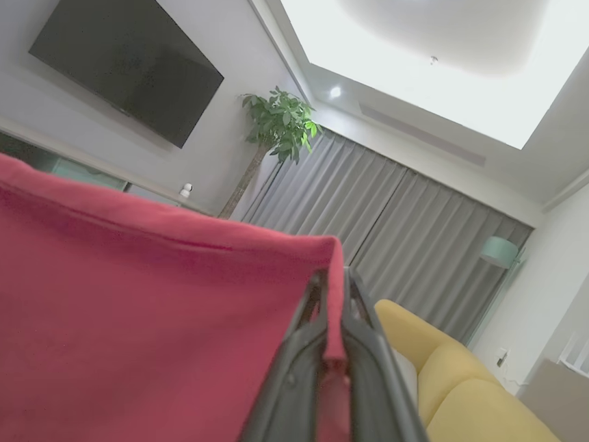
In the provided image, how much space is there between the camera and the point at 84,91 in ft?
7.628

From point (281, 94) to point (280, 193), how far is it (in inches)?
48.67

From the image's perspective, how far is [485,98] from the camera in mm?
2577

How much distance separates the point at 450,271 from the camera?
348.5cm

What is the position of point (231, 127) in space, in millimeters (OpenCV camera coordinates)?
(-609, -915, 3510)

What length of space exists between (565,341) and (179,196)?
9.830ft

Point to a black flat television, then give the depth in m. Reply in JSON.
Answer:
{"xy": [126, 87], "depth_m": 2.432}

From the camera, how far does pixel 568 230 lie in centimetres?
218.0

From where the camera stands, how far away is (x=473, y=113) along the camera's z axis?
2806 millimetres

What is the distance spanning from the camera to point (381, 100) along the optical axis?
3.644 m

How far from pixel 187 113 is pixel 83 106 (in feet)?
2.506

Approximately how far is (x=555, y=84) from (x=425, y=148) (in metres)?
1.864

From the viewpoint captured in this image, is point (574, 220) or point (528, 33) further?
point (574, 220)

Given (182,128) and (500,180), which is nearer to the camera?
(182,128)

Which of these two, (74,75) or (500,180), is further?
(500,180)

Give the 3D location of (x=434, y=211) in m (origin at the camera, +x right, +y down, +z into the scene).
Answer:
(1.591, -0.118, 3.700)

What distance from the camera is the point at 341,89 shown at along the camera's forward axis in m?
3.991

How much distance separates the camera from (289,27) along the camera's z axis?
3390 millimetres
